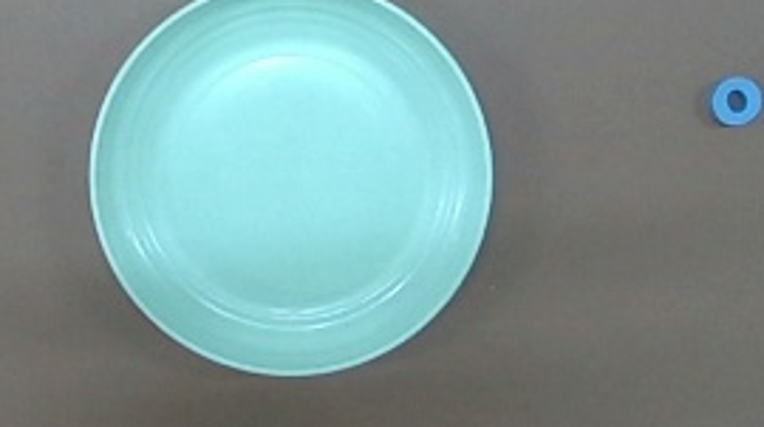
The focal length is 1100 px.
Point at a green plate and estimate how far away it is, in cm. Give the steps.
Position in the image: (290, 139)
Edges: (91, 176), (490, 176)
Apparent size = 490 - 91 = 399 px
True size ≈ 19.6 cm
Distance from the camera = focal length * true size / apparent size = 1100 * 19.6 / 399 = 54.0 cm
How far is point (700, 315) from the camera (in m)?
0.567
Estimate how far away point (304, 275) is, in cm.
56.2
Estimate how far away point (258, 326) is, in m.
0.557
